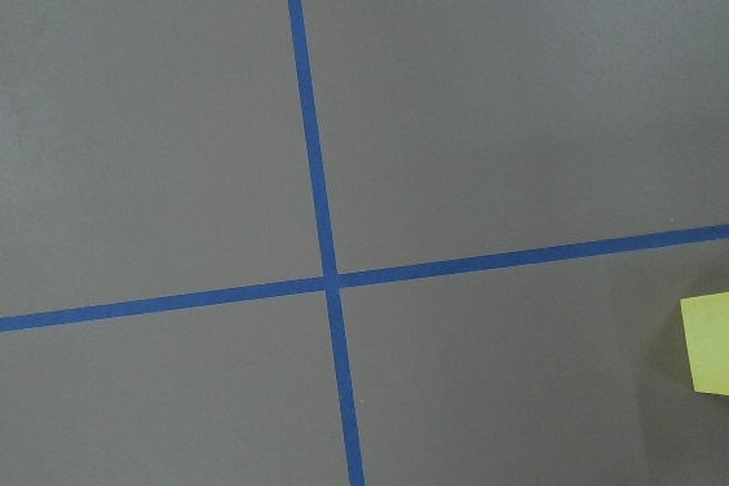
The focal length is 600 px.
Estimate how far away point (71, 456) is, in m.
0.416
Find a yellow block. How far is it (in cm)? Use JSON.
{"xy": [705, 313], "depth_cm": 38.4}
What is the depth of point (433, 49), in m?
0.439
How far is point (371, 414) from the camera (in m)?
0.410
